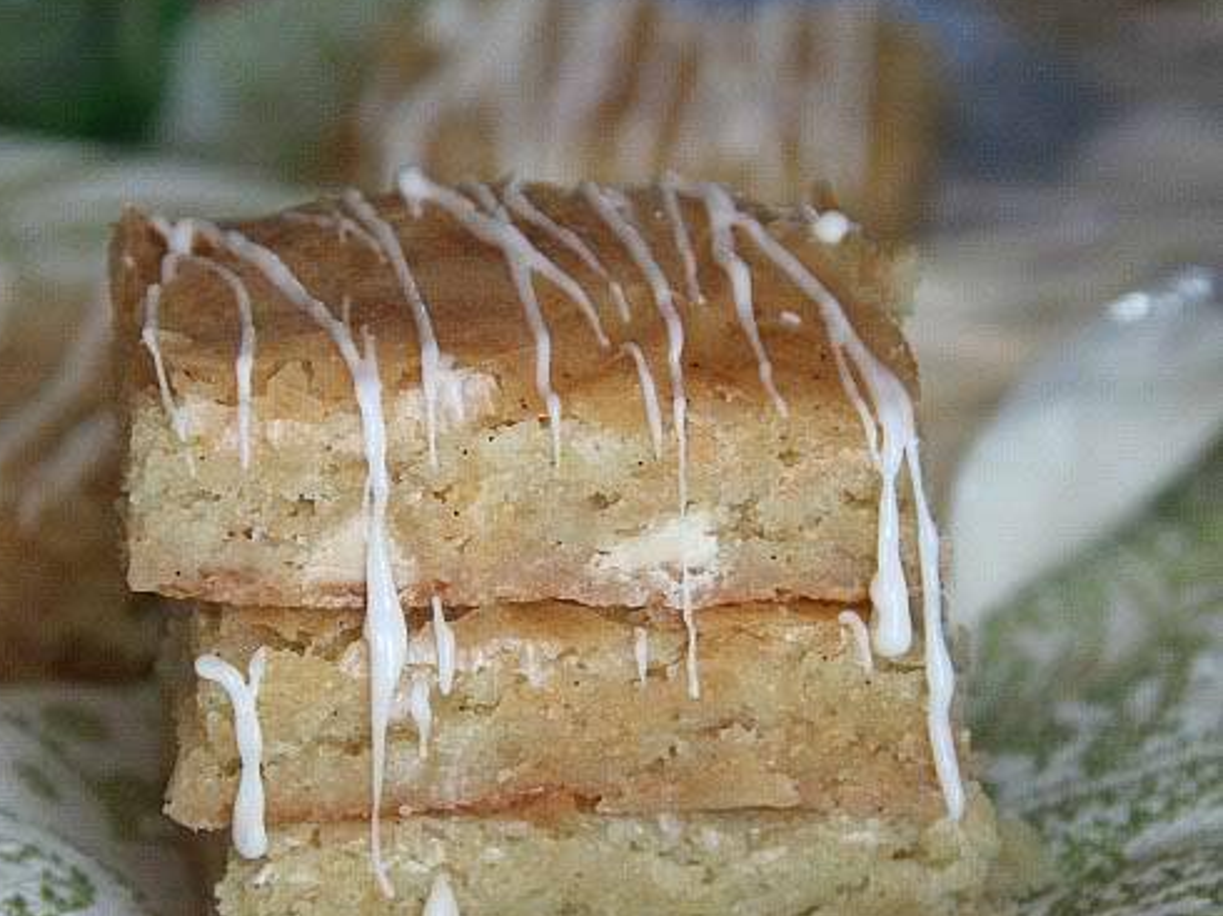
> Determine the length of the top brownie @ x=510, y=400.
56mm or so.
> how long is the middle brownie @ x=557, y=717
Best guess, 54mm.
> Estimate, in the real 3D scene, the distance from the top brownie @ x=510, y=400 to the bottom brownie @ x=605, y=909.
approx 39mm
